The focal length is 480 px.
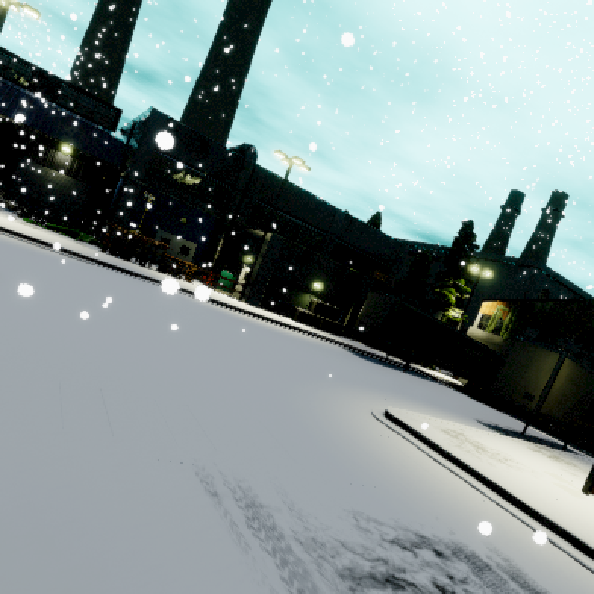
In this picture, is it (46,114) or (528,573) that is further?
(46,114)

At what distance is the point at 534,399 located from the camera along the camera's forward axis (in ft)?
60.6

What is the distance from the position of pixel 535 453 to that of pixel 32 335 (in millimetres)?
15433

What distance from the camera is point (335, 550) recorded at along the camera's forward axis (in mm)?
5315

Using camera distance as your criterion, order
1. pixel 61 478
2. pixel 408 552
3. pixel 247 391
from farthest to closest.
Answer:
1. pixel 247 391
2. pixel 408 552
3. pixel 61 478

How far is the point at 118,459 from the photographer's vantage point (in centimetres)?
588

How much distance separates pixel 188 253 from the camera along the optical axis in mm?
39532

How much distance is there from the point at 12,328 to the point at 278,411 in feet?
17.1

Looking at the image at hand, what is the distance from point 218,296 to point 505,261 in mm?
42881

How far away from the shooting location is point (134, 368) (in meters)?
9.87

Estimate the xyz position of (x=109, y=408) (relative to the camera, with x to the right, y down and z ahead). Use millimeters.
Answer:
(-2685, 1688, 7409)

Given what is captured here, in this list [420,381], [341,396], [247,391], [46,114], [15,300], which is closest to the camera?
[247,391]

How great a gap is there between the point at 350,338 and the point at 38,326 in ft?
93.0

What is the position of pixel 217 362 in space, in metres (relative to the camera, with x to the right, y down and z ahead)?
(-2.02, 1.83, 13.14)

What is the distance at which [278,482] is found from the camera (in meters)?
6.69

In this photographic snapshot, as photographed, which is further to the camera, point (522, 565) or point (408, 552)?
point (522, 565)

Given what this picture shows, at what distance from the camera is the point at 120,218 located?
121 ft

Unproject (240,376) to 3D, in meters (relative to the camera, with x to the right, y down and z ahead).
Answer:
(-1.37, 2.10, 12.51)

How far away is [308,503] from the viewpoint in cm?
632

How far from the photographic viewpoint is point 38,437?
230 inches

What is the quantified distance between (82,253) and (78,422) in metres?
19.9

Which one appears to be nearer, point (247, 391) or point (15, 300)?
point (247, 391)

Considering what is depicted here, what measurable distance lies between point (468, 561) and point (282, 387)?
7.53 meters
